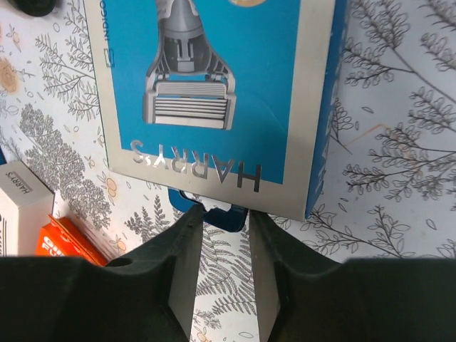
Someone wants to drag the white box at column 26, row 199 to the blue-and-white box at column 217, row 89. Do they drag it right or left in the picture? right
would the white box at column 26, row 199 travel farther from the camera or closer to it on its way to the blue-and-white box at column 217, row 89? closer
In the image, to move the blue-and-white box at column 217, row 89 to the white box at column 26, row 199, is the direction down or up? down
